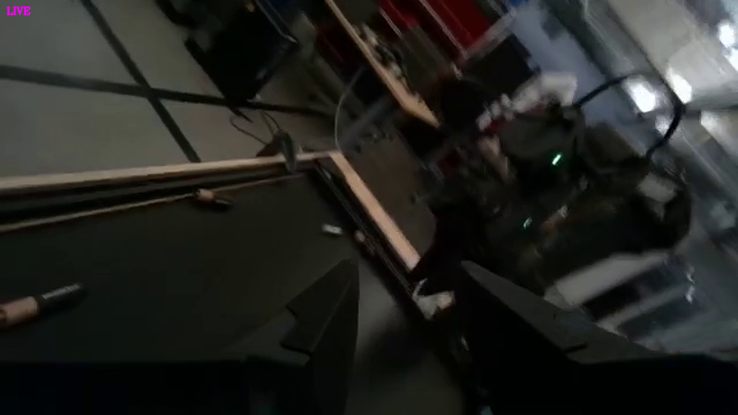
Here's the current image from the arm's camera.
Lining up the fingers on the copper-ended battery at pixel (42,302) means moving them 23.3 centimetres to the left and 8.8 centimetres down.
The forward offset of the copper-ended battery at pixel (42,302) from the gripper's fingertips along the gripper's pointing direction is 11.6 centimetres.
